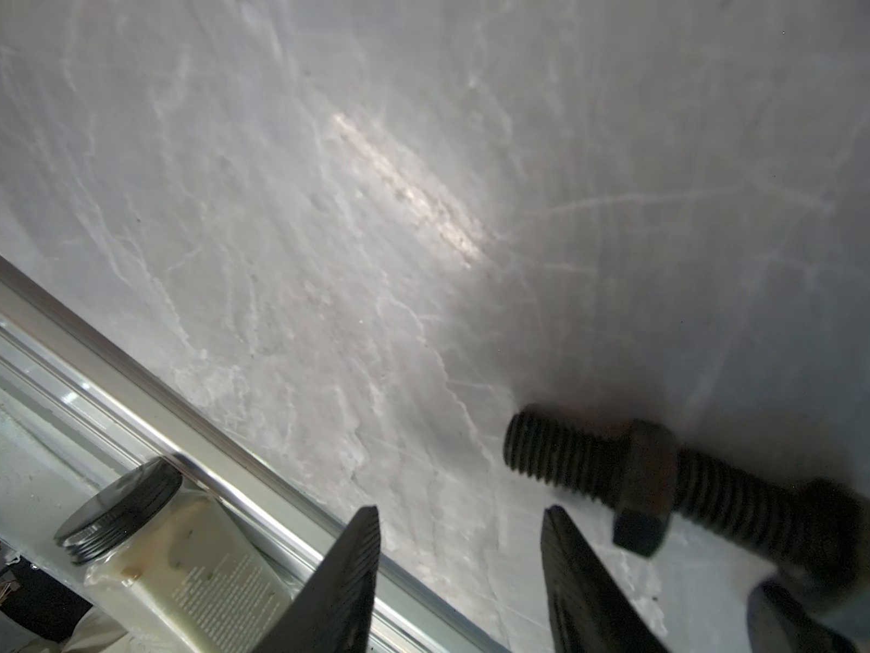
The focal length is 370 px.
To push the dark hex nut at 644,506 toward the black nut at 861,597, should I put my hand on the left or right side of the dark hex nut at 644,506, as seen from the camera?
left
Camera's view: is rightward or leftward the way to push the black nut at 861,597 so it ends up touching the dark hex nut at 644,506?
leftward
